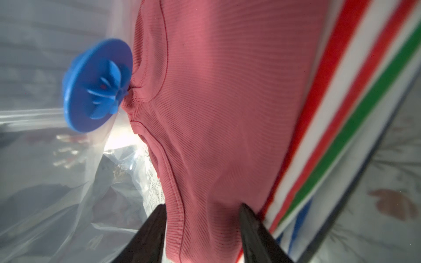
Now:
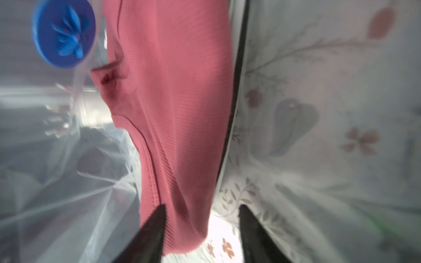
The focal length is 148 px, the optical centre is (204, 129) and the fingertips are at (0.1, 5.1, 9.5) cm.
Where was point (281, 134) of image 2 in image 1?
out of view
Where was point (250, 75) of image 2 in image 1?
[386, 167]
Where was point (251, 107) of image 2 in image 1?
[381, 213]
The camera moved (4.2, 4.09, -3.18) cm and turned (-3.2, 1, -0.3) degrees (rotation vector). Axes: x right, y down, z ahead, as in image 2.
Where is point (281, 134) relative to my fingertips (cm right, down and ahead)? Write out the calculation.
In image 1: out of view, so can't triangulate
Depth by eye ≈ 7.9 cm
Right of the camera = (x - centre x) · depth / focal length = (281 - 204) · 7.9 / 148 = 4.1 cm
Down from the camera = (y - centre y) · depth / focal length = (134 - 129) · 7.9 / 148 = 0.3 cm
From the fingertips = (right, down, depth) - fingertips = (4.1, 0.3, 7.9) - (0.1, 5.1, 9.5) = (4.0, -4.8, -1.6) cm
Would closing now pinch that exact spot? no
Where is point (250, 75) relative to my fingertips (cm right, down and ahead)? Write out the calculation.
In image 1: (386, 167)
Lens distortion: small
With the camera's turn undone = (386, 167) rotated by (3.2, -1, 0.3) degrees = (377, 159)
Shift in x = 377 - 250 = 127 px
Pixels from centre = 377 - 204 = 173 px
Depth = (focal length · move right - pixels from centre · move ahead) / shift = (148 · 4.2 - 173 · (-3.18)) / 127 = (621.6 - (-550.14)) / 127 = 1171.74 / 127 = 9.2 cm
Right of the camera ≈ 2.9 cm
Down from the camera ≈ -3.2 cm
From the fingertips = (right, down, depth) - fingertips = (2.9, -3.2, 9.2) - (0.1, 5.1, 9.5) = (2.8, -8.3, -0.3) cm
Would closing now pinch that exact spot? no
